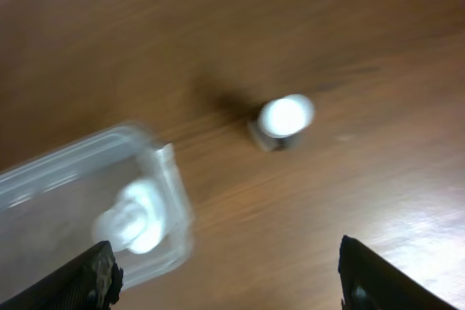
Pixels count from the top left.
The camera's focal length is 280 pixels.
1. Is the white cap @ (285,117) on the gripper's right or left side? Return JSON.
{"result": "right"}
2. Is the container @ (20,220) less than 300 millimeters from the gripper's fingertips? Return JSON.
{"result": false}
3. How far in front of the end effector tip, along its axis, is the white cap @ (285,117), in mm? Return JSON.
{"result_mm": 141}
